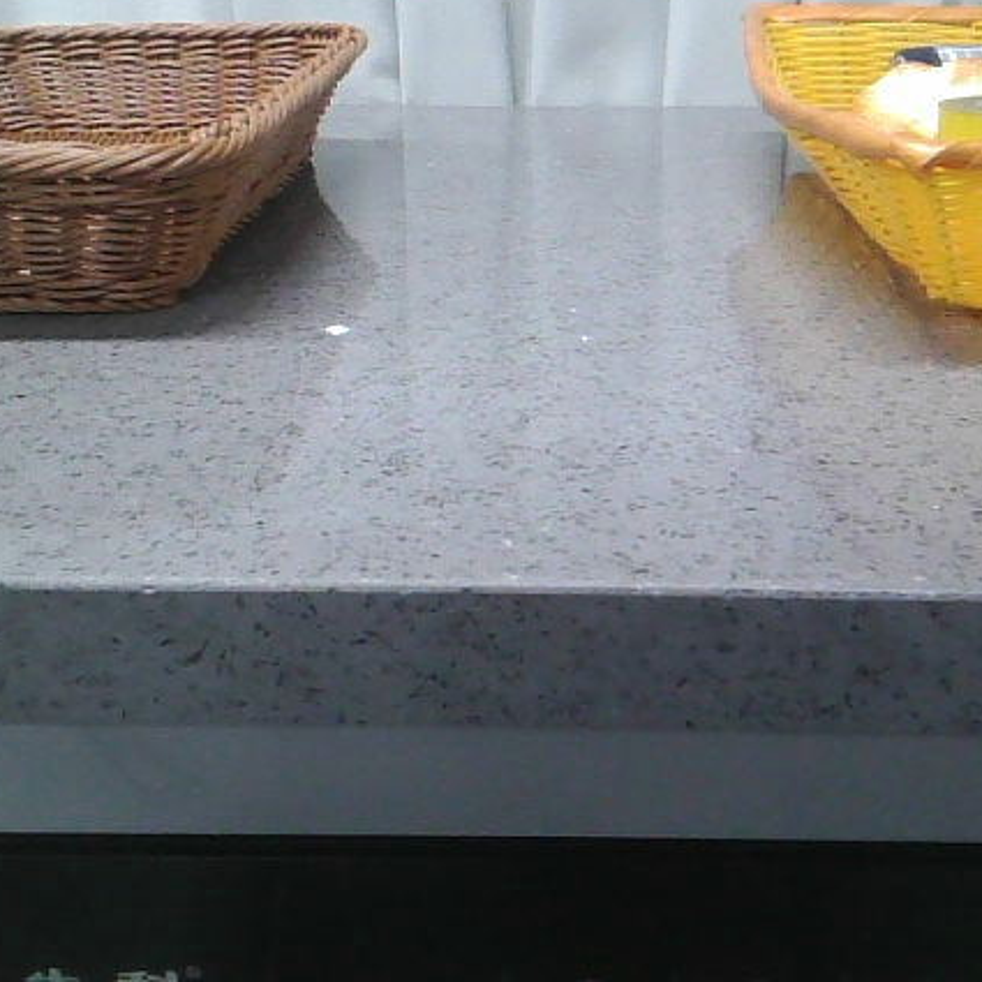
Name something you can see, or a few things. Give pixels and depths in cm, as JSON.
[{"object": "white orange plush toy", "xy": [906, 95], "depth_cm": 58.3}]
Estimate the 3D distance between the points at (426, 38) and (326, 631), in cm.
64.6
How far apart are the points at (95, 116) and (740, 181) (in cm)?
44.9
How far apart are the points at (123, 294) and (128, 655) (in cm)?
18.3
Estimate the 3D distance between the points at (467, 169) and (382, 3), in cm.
13.1
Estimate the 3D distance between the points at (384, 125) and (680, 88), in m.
0.220
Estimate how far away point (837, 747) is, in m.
0.291
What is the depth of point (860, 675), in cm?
25.7
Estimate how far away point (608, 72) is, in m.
0.837
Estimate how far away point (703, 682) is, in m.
0.259
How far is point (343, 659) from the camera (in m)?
0.259
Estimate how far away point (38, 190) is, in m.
0.361
